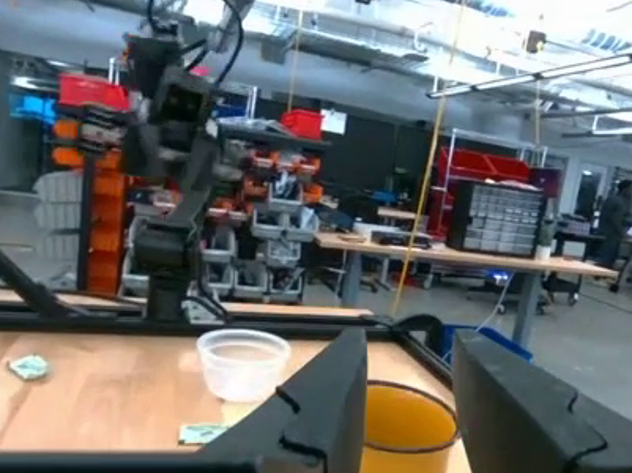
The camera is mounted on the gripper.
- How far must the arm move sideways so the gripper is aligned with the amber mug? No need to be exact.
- right 34 mm
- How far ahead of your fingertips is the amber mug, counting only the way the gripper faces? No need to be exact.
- 251 mm
